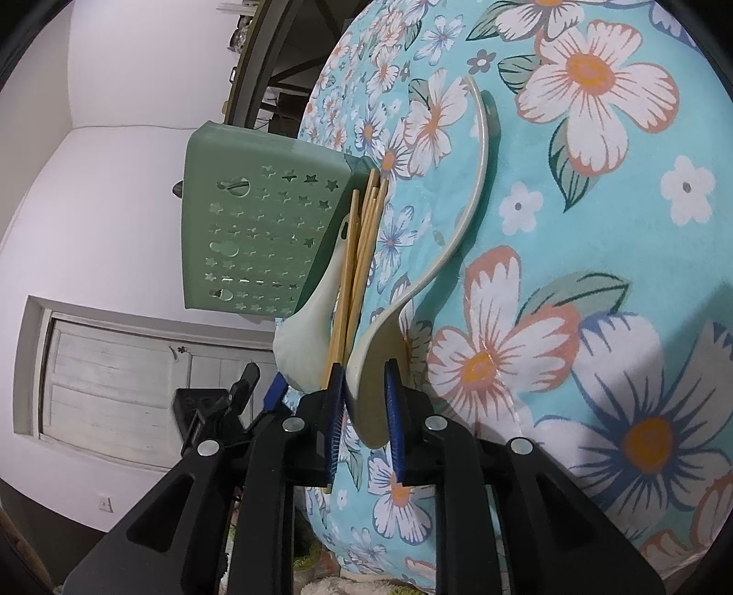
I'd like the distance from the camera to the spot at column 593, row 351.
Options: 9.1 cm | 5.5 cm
5.5 cm

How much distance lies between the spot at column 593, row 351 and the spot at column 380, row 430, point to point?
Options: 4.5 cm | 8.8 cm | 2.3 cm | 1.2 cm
8.8 cm

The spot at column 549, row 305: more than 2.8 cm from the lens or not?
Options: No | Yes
Yes

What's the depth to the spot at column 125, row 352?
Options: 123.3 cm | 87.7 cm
123.3 cm

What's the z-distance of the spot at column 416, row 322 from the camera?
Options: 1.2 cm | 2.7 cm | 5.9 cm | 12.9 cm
12.9 cm

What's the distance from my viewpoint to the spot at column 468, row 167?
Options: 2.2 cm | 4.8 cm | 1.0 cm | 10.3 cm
10.3 cm

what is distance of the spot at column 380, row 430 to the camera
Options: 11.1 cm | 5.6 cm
11.1 cm

